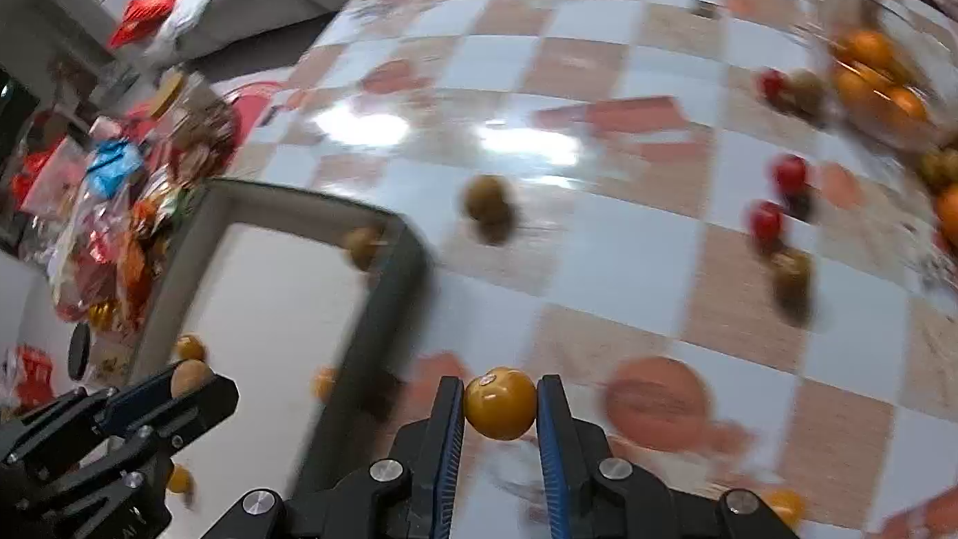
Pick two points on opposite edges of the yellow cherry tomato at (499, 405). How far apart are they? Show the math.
Real span ≈ 2.1 cm
Edge pixels: (499, 367), (499, 439)
Span in pixels = 439 - 367 = 72 px
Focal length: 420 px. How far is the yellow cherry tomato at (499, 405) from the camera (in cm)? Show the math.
Distance from the camera = focal length · real span / span in pixels = 420 · 2.1 / 72 = 12.2 cm
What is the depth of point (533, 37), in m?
0.279
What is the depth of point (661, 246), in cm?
20.0
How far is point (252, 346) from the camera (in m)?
0.245
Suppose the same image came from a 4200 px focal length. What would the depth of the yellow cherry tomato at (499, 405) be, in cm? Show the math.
Distance from the camera = focal length · real span / span in pixels = 4200 · 2.1 / 72 = 122.5 cm
